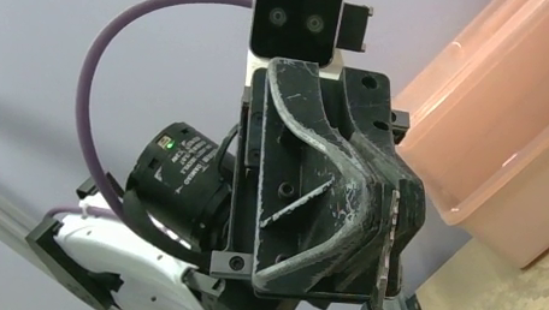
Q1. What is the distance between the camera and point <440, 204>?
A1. The depth is 21.3 in.

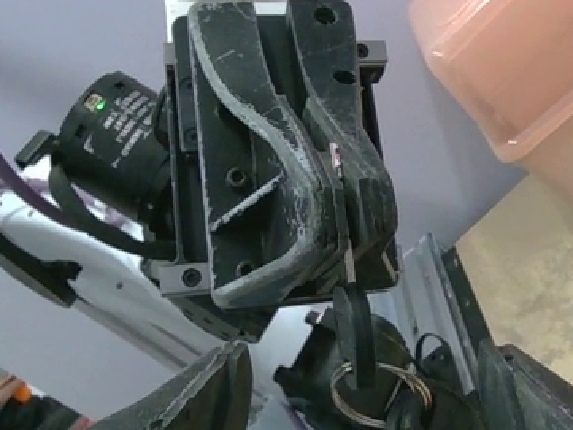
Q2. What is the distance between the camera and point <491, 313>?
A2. The depth is 24.0 in.

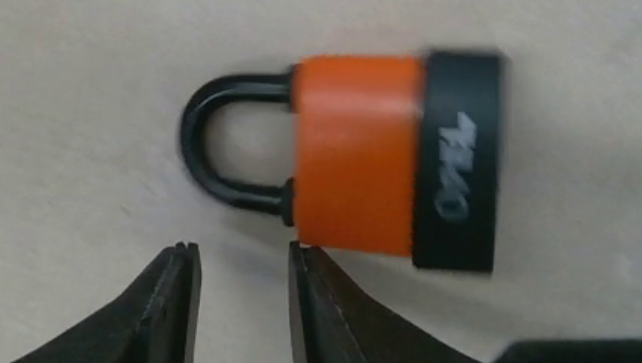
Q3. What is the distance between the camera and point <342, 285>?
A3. The depth is 4.5 in.

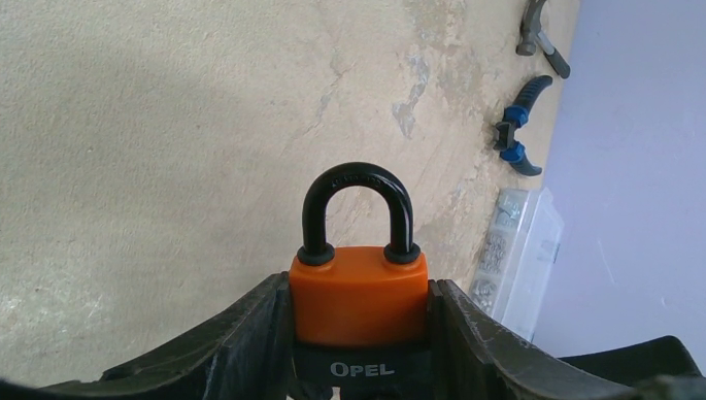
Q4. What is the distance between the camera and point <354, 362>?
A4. The depth is 5.2 in.

